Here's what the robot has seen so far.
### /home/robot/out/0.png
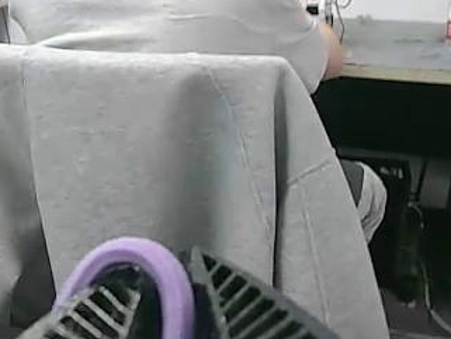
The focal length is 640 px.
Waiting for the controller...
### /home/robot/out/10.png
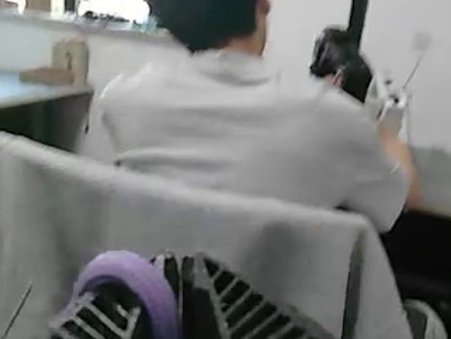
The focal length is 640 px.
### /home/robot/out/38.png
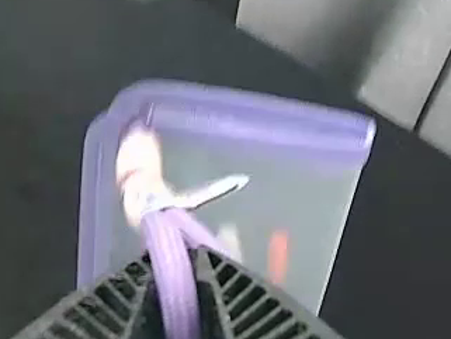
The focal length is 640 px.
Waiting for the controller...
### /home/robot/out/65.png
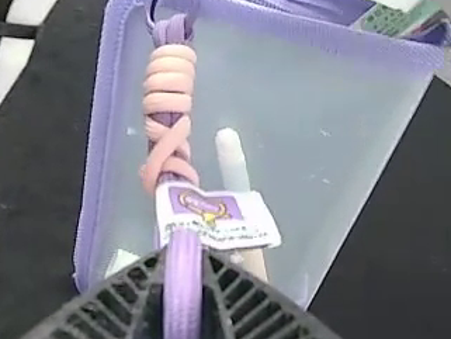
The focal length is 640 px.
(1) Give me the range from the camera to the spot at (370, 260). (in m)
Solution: 0.422 metres
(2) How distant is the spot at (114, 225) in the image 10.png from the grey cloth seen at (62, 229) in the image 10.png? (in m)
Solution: 0.083 metres
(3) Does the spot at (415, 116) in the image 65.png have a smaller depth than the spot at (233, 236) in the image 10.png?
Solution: yep
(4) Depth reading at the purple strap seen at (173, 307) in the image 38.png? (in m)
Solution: 0.122 metres
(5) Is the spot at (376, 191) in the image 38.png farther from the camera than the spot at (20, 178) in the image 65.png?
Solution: yep
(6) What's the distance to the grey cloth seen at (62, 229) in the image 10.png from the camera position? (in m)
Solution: 0.713 metres
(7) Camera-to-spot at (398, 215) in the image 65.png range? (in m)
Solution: 0.449 metres
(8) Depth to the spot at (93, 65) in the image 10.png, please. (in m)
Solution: 2.040 metres
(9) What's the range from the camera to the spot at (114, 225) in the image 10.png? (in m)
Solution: 0.665 metres
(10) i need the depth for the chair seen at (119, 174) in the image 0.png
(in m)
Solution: 0.644 metres
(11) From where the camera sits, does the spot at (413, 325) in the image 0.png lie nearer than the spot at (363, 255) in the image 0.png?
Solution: nope
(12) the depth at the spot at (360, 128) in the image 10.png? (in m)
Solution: 0.943 metres
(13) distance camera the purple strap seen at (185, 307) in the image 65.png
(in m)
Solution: 0.121 metres
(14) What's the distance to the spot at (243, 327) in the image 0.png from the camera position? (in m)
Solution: 0.105 metres
